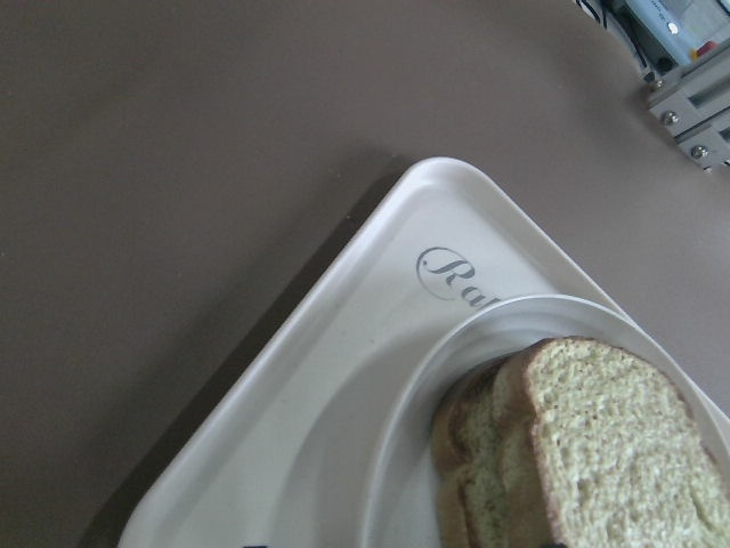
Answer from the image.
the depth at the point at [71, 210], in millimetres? 176mm
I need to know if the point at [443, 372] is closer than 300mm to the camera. yes
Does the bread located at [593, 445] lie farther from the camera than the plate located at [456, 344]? no
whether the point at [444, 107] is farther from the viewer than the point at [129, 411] yes
